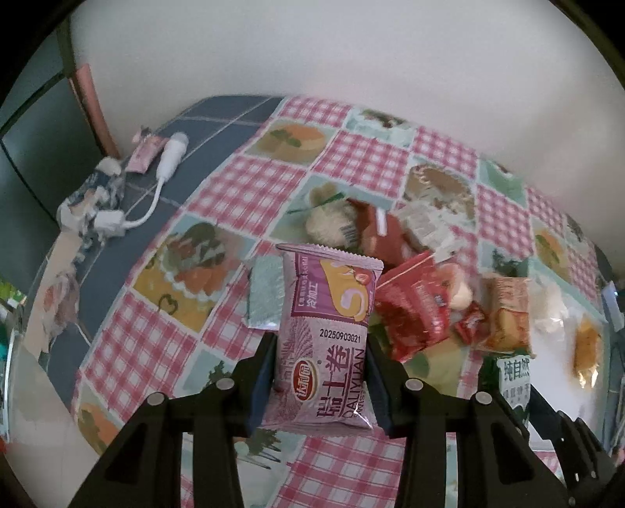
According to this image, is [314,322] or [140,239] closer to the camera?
[314,322]

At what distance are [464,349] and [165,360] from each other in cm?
29.7

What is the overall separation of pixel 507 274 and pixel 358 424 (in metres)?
0.29

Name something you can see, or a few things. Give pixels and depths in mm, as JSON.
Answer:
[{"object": "purple Swiss-roll packet", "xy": [326, 335], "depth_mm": 101}]

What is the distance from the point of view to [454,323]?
0.686ft

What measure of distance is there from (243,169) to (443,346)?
1.108ft

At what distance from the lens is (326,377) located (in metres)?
0.09

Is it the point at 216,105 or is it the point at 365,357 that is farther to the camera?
the point at 216,105

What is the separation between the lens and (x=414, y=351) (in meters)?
0.18

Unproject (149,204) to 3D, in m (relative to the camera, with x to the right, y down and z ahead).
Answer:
(-0.247, -0.105, 0.283)

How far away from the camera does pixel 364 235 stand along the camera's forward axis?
0.22 m

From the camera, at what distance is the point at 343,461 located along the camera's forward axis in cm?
15.6

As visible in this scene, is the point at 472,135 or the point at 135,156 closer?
the point at 135,156

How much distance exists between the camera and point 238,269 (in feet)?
0.78

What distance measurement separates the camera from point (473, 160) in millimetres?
328

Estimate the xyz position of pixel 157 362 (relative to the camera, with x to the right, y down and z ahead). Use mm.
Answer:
(-156, 86, 187)

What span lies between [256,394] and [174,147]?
1.323 feet

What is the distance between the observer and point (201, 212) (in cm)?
27.4
